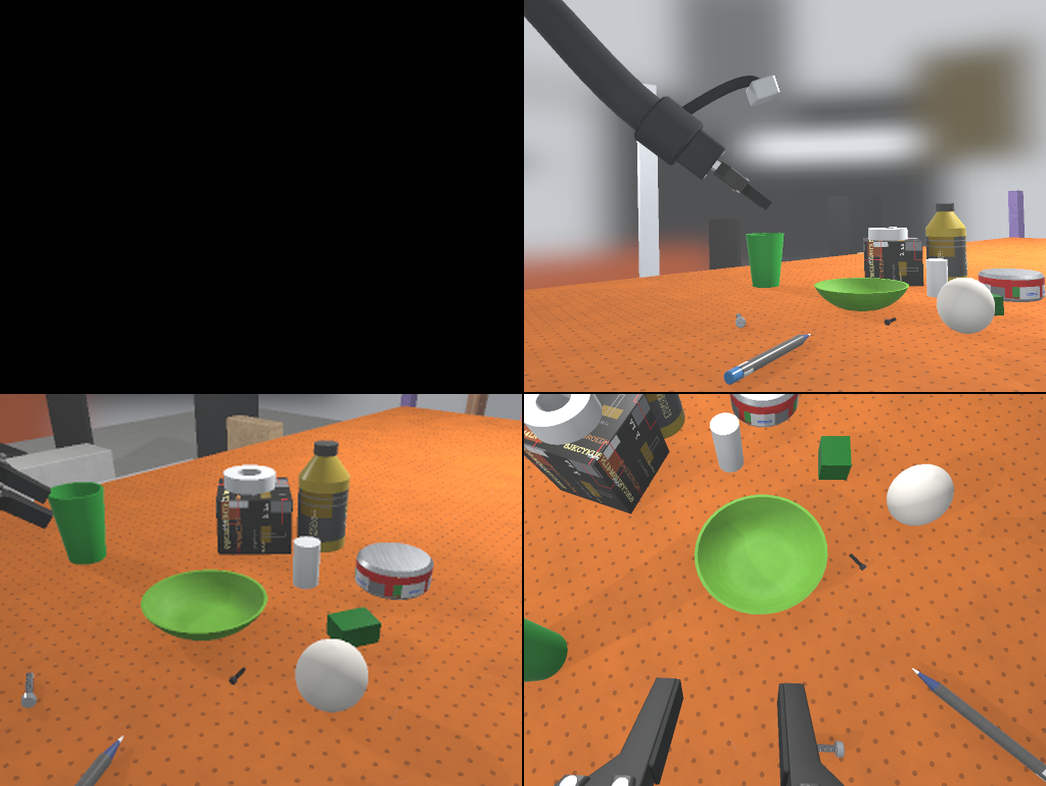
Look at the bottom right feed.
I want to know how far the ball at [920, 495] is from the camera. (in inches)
10.5 in
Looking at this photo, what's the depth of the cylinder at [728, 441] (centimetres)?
28.9 cm
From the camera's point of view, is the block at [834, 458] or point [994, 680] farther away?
the block at [834, 458]
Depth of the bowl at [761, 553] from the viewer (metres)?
0.292 m
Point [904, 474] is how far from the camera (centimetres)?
27.9 cm
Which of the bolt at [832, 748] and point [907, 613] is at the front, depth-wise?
the bolt at [832, 748]
